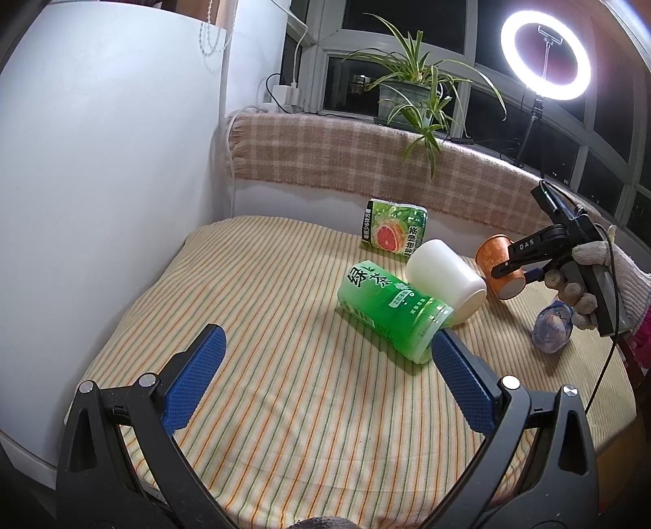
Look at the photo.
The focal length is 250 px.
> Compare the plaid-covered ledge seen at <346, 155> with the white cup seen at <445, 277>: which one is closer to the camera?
That would be the white cup.
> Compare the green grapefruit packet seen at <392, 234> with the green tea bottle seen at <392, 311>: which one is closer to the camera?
That would be the green tea bottle.
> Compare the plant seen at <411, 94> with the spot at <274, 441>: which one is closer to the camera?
That would be the spot at <274, 441>.
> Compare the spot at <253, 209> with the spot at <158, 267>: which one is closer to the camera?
That would be the spot at <158, 267>.
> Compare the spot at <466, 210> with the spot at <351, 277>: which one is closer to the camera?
That would be the spot at <351, 277>.
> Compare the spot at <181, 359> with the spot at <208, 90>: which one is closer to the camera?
That would be the spot at <181, 359>.
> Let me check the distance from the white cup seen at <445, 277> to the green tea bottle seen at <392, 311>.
They're about 9.2 cm apart.
